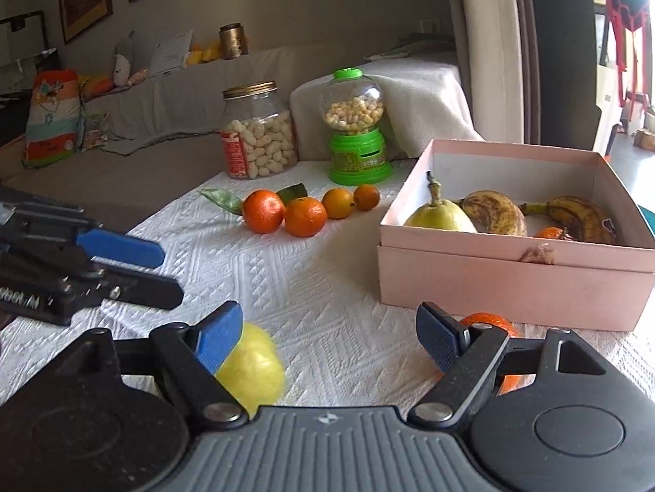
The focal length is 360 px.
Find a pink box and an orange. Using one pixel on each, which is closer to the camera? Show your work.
Pink box: at (600, 287), depth: about 18.0 cm
Orange: at (263, 207), depth: about 37.2 cm
Depths: 18.0 < 37.2
Answer: pink box
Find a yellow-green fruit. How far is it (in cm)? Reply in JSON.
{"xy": [252, 374], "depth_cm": 15.5}
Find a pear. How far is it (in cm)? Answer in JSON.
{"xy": [439, 213], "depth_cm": 24.0}
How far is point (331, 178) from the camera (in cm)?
50.0
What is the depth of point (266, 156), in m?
0.542
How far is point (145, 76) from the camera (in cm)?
163.7
